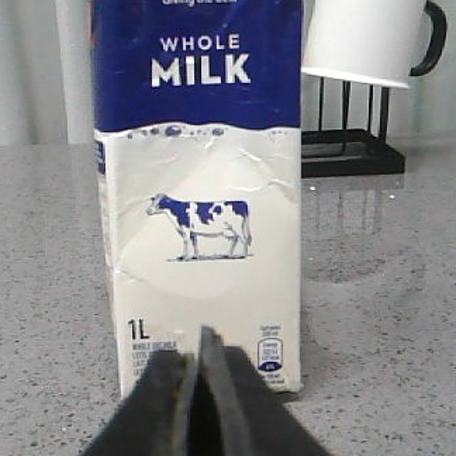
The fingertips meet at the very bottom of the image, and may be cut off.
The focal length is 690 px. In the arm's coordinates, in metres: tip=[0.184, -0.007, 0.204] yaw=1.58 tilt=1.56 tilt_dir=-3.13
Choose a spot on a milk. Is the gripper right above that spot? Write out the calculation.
Milk: pixel (196, 19)
Spot straight below the gripper: below the picture
Error right in the picture: about 0.001 m
Error up in the picture: about 0.155 m
Picture right, in the arm's axes = (cos(yaw), sin(yaw)) = (cos(1.58), sin(1.58)) = (-0.009, 1.000)
Picture up, in the arm's axes = (-sin(yaw), cos(yaw)) = (-1.000, -0.009)
Move = error right * picture right + error up * picture up = 0.001 * (-0.009, 1.000) + 0.155 * (-1.000, -0.009) = (-0.155, 0.000) m
Goal = tip + move = (0.184, -0.007) + (-0.155, 0.000) = (0.029, -0.007) m
Distance to move = sqrt((-0.155)^2 + 0.000^2) = 0.155 m
Lined up (within 0.02 m)? 0.155 >= 0.02, so no
